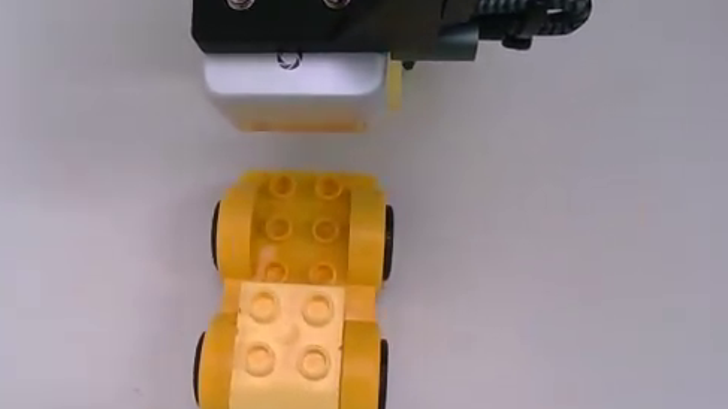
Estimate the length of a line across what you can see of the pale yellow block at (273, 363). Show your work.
True size ≈ 3.1 cm
Edge pixels: (233, 361), (341, 368)
Size in pixels = √((341 − 233)² + (368 − 361)²) = 108 px
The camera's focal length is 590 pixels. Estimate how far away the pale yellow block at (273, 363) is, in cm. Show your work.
Distance = focal length × true size ÷ size in pixels = 590 × 3.1 ÷ 108 = 16.9 cm
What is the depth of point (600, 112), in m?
0.23
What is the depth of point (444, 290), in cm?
21.4
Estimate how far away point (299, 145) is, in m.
0.23
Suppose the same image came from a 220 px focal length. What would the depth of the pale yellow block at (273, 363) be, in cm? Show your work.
Distance = focal length × true size ÷ size in pixels = 220 × 3.1 ÷ 108 = 6.3 cm
